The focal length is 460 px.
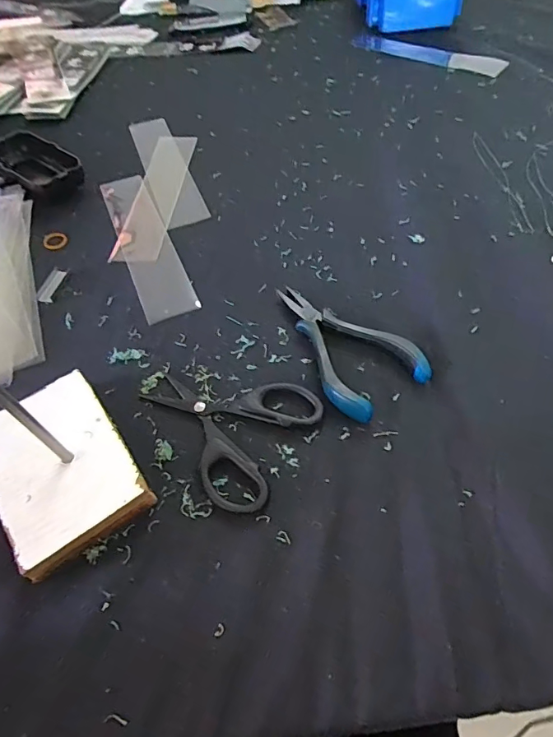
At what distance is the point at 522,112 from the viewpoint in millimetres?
488

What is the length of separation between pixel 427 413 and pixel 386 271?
12.9 cm

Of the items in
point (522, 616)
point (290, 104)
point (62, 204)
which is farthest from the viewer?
point (290, 104)

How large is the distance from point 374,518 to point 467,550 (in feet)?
0.155

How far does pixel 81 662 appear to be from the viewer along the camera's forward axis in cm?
21.4

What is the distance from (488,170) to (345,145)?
0.459ft

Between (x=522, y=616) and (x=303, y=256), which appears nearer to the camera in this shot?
(x=522, y=616)

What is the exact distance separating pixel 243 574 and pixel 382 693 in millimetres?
79

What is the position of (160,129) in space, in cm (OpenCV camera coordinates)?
(-12.7, -26.3, 51.0)

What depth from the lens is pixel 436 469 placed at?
25.9 cm

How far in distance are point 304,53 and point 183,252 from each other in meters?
0.412

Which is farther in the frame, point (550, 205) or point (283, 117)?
point (283, 117)

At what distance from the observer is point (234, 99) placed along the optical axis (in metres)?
0.550

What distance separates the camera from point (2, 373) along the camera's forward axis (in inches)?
12.48

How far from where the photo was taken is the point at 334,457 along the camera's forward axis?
26.8 cm

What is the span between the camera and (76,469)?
0.831 feet

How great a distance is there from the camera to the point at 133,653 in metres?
0.213

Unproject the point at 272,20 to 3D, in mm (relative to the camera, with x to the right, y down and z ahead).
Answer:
(-6, -528, 703)

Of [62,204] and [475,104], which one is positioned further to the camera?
[475,104]

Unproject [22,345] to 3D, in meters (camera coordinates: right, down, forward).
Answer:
(-0.180, -0.017, 0.329)

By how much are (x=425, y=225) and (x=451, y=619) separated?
0.290 m

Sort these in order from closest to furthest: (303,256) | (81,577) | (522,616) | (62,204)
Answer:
(522,616), (81,577), (303,256), (62,204)

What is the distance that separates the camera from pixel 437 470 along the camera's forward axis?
25.9 centimetres
